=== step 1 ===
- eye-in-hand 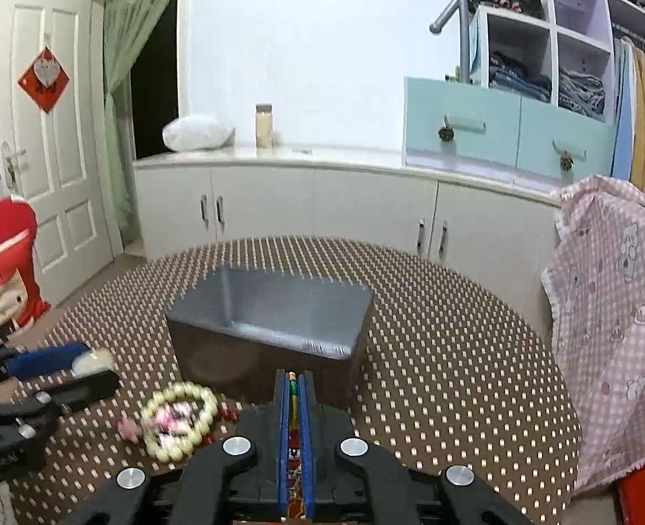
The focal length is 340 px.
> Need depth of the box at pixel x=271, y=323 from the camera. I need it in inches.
8.9 inches, roughly.
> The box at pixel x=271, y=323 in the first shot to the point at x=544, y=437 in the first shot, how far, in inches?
Approximately 9.2 inches.
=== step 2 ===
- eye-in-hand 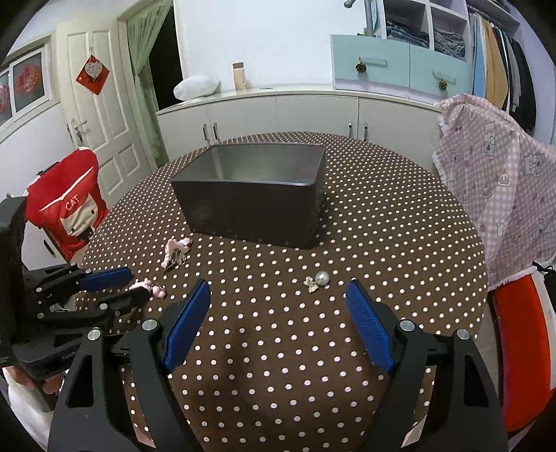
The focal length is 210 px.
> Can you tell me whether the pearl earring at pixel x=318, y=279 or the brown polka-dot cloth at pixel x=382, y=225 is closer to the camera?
The pearl earring.
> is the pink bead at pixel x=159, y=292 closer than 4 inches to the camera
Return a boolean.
False
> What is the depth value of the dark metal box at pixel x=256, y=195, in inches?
Around 6.7 inches.
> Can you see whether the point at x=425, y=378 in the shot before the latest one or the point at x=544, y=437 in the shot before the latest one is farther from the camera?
The farther one is the point at x=425, y=378 in the shot before the latest one.
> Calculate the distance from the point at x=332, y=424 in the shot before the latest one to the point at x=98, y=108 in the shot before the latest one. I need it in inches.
About 96.8 inches apart.
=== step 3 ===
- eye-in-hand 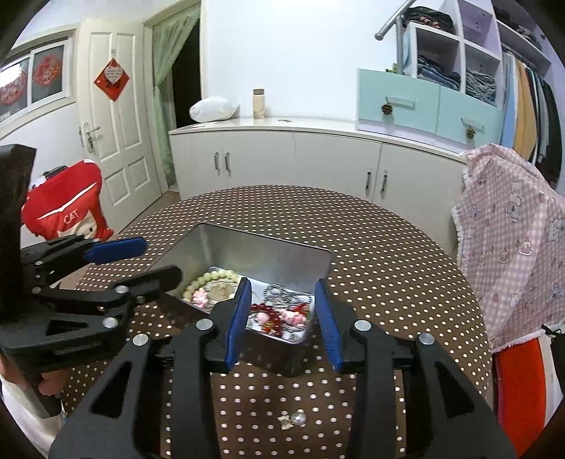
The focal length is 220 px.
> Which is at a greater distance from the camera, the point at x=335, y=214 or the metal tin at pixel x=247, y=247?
Probably the point at x=335, y=214.
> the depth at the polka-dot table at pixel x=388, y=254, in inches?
10.6 inches from the camera.
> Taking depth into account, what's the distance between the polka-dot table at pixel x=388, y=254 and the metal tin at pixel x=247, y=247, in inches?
Estimated: 7.4 inches.
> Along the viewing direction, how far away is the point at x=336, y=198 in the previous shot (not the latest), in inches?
It's 9.9 inches away.
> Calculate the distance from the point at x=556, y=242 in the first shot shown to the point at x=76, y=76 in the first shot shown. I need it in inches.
roughly 99.7 inches
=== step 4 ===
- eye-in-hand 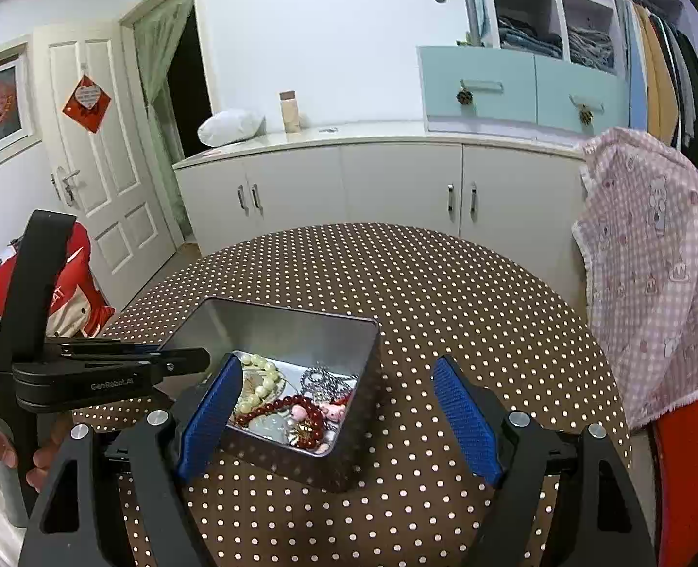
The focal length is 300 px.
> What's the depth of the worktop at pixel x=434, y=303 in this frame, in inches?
About 11.4 inches.
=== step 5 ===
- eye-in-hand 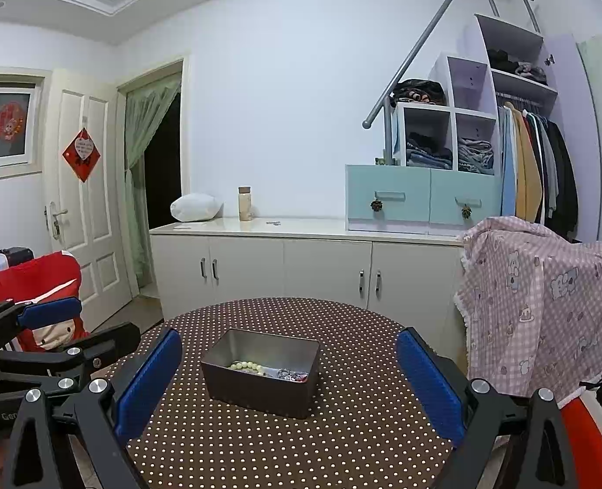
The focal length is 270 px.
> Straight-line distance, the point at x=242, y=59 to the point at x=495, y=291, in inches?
Around 73.1 inches.
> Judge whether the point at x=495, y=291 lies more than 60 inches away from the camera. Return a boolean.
False
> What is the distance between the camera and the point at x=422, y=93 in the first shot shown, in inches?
36.2 inches from the camera.
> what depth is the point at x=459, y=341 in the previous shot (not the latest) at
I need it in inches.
The camera is 9.6 inches from the point at x=459, y=341 in the previous shot (not the latest).
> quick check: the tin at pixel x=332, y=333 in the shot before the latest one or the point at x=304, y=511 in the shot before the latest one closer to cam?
The point at x=304, y=511 in the shot before the latest one sits closer.
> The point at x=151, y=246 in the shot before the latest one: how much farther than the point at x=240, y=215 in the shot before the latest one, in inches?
27.5 inches more distance.
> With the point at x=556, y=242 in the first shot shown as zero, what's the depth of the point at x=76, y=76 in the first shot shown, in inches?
The point at x=76, y=76 in the first shot shown is farther by 23.3 inches.
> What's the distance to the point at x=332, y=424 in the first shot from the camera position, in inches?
Maybe 3.4 inches.
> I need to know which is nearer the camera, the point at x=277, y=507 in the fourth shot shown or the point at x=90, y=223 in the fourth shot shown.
Should be the point at x=277, y=507 in the fourth shot shown.
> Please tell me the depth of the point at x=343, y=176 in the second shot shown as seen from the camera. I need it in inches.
Close to 11.6 inches.
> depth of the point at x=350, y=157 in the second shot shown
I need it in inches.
Its depth is about 13.5 inches.
